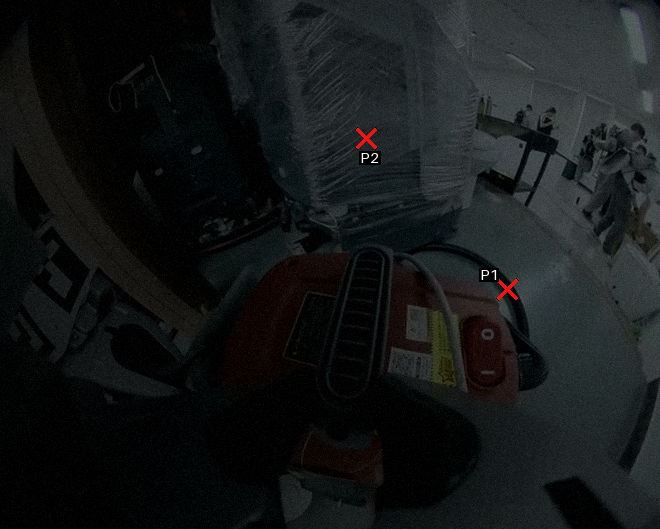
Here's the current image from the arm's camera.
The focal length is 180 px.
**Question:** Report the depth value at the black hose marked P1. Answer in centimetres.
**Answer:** 52.6 cm

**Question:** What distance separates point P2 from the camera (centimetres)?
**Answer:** 37.8 cm

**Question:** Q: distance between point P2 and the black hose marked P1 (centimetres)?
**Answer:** 74.7 cm

